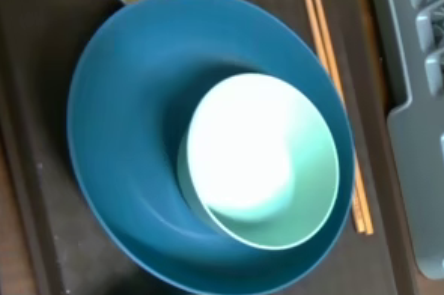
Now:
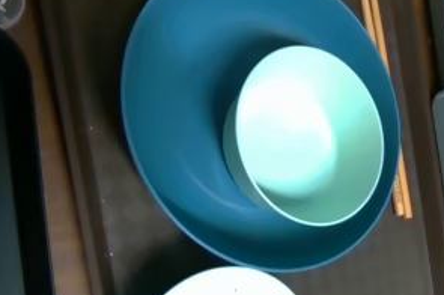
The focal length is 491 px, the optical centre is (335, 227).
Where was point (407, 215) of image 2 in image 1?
[368, 231]
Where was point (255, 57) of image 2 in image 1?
[204, 86]
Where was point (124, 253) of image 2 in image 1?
[81, 289]
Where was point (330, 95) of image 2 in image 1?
[282, 119]
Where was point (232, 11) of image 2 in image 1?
[179, 42]
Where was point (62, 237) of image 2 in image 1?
[14, 277]
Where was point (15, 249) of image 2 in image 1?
out of view
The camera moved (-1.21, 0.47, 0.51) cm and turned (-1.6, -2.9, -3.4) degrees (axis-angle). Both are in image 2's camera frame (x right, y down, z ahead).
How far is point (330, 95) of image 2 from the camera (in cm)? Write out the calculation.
Match in image 1: (282, 119)
Lens distortion: small
With the camera's turn undone = (282, 119) rotated by (1.6, 2.9, 3.4) degrees = (314, 103)
Disparity in x = 314 - 330 = -16 px
Pixels from centre = 314 - 335 = -21 px
Depth = (focal length * move right - pixels from centre * move ahead) / disparity = (491 * (-1.21) - (-21) * 0.51) / (-16) = (-594.11 - (-10.71)) / (-16) = -583.4 / (-16) = 36.5 cm
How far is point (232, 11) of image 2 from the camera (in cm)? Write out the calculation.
Match in image 1: (179, 42)
Lens distortion: small
With the camera's turn undone = (179, 42) rotated by (1.6, 2.9, 3.4) degrees = (216, 21)
Disparity in x = 216 - 232 = -16 px
Pixels from centre = 216 - 335 = -119 px
Depth = (focal length * move right - pixels from centre * move ahead) / disparity = (491 * (-1.21) - (-119) * 0.51) / (-16) = (-594.11 - (-60.69)) / (-16) = -533.42 / (-16) = 33.3 cm
